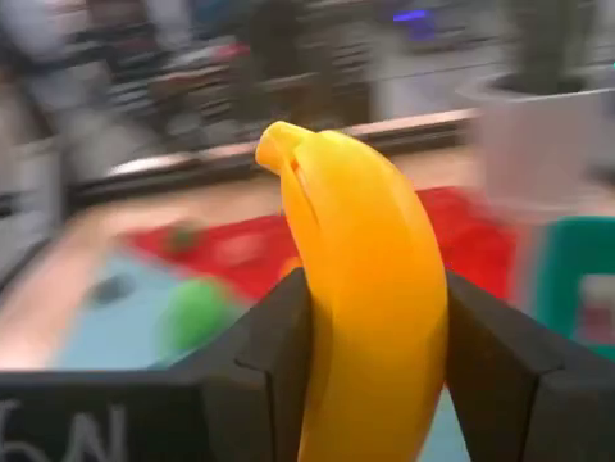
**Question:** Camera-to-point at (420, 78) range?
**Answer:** ~3707 mm

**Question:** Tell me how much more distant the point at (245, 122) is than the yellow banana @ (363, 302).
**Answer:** ~345 mm

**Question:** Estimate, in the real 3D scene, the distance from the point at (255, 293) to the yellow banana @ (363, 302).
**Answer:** ~327 mm

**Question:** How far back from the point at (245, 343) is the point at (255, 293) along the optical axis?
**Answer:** ~336 mm

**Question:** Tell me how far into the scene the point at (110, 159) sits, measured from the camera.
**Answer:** ~723 mm

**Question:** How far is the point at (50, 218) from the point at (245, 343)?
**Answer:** ~681 mm

